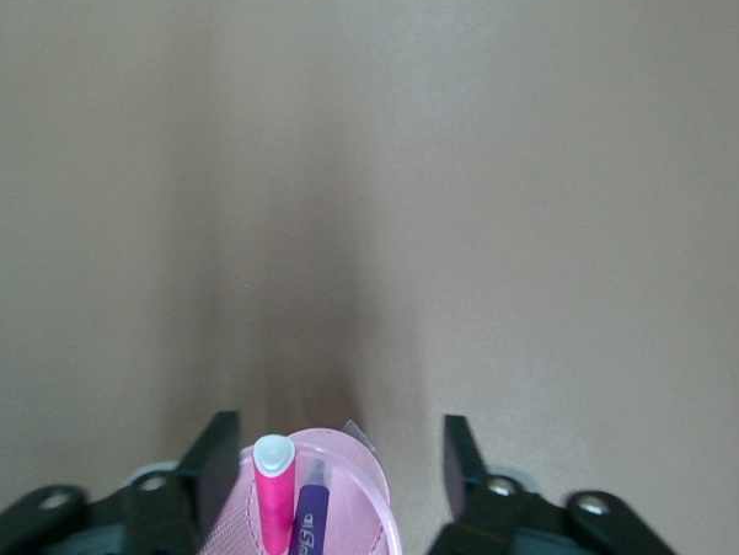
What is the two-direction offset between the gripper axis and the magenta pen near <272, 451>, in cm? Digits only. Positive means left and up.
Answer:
2.6, -0.8
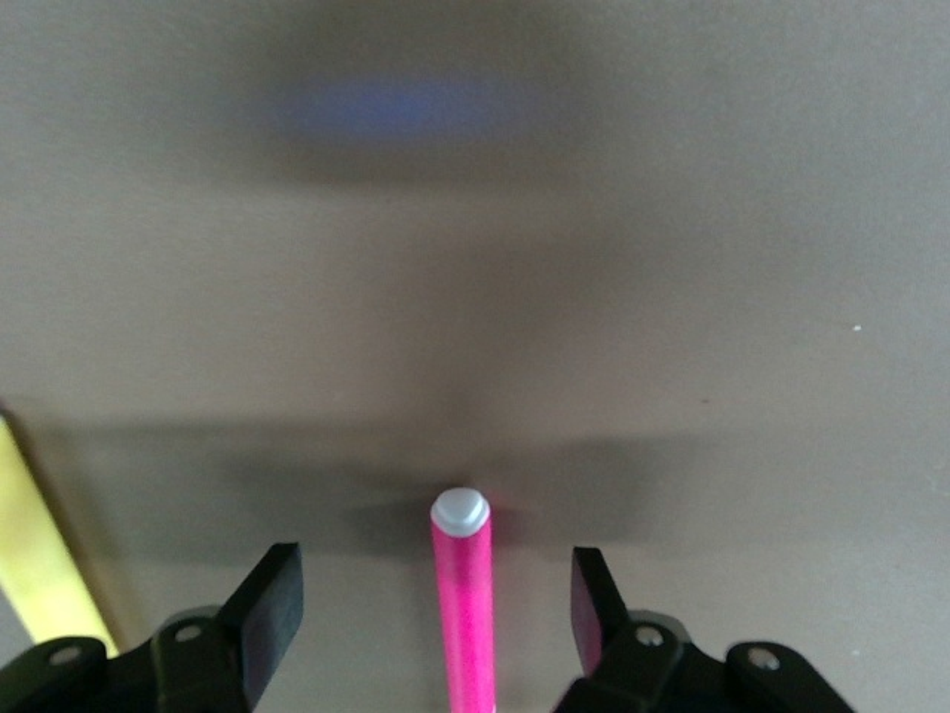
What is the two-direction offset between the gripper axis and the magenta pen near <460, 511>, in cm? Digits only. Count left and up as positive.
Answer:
-0.6, 2.1
